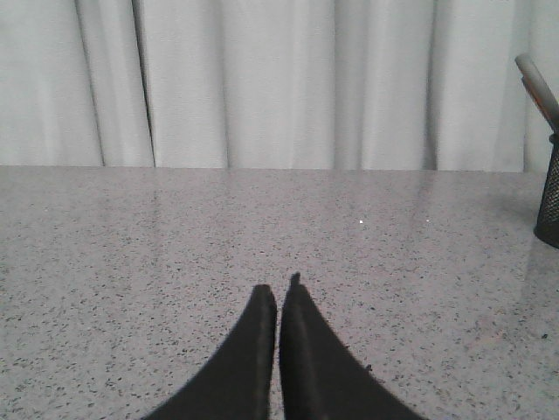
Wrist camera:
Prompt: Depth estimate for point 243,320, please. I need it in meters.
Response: 0.091

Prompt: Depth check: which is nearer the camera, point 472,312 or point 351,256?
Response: point 472,312

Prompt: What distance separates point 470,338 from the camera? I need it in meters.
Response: 0.271

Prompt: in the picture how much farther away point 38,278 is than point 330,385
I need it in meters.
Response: 0.265

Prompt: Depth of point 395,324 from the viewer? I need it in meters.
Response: 0.284

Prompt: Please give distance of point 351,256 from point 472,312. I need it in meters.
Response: 0.107

